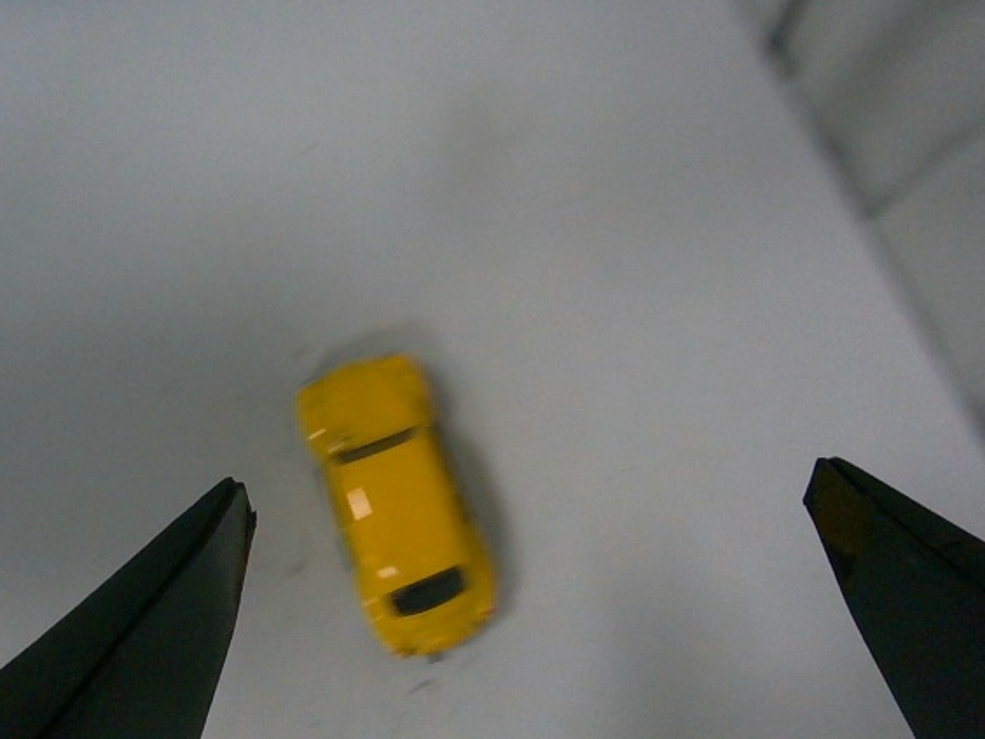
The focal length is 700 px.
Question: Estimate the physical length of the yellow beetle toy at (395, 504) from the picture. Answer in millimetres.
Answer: 107 mm

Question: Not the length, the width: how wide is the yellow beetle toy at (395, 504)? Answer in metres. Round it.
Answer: 0.04 m

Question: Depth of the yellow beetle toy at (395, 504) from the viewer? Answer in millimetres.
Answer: 244 mm

